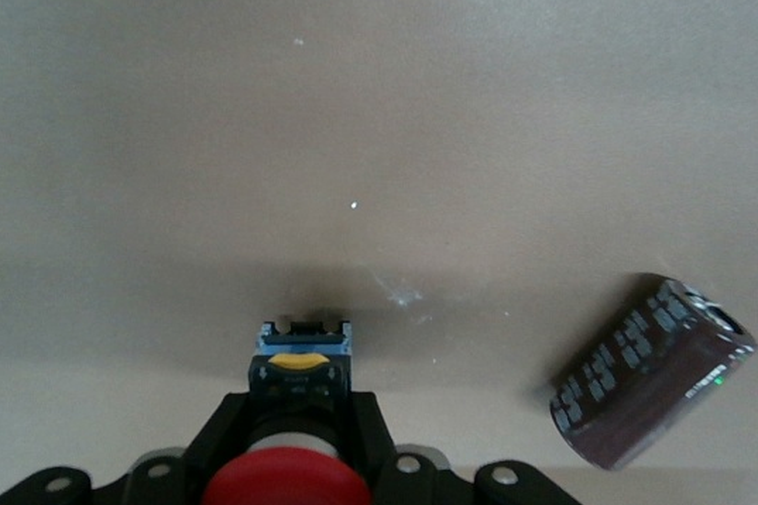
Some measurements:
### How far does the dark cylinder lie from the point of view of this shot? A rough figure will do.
0.17 metres

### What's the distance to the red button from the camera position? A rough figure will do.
0.11 metres

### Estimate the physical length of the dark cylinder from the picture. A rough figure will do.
0.06 metres

